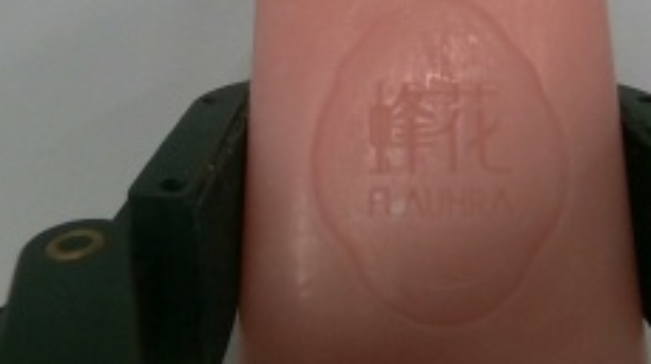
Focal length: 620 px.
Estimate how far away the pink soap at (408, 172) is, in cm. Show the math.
Physical span ≈ 4.7 cm
Opposite edges: (248, 172), (623, 172)
Span in pixels = 623 − 248 = 375 px
Distance from the camera = focal length × physical span / span in pixels = 620 × 4.7 / 375 = 7.8 cm
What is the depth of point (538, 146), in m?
0.075
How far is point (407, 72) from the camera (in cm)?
7.6
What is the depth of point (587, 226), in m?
0.074
